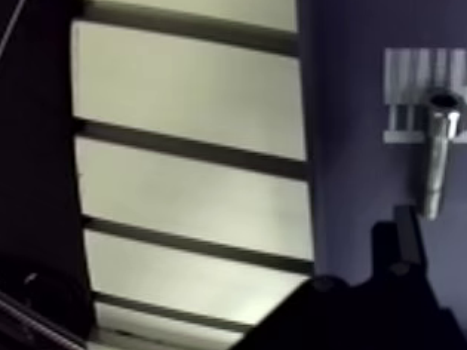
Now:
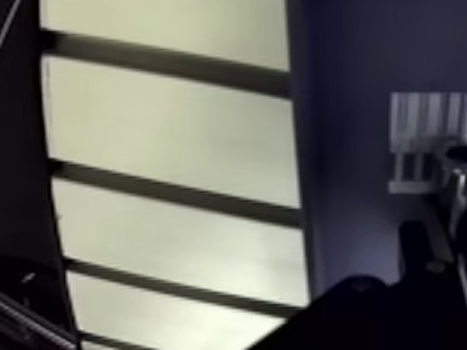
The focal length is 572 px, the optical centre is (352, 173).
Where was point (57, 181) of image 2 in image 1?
[80, 140]
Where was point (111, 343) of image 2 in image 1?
[125, 304]
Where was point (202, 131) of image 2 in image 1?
[216, 88]
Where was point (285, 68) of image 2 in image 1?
[293, 29]
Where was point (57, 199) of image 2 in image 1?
[79, 157]
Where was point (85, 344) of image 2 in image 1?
[98, 306]
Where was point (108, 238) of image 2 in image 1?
[126, 194]
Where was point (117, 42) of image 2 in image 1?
[142, 8]
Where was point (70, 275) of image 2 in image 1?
[87, 233]
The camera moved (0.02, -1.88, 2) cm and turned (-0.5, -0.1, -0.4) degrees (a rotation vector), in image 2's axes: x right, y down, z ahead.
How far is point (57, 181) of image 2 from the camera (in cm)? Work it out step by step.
Same point in image 1: (80, 140)
Lens distortion: too large to triangulate
Depth ≈ 19.0 cm
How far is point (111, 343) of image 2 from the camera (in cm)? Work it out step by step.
Same point in image 1: (125, 304)
Lens distortion: too large to triangulate
Depth ≈ 24.9 cm
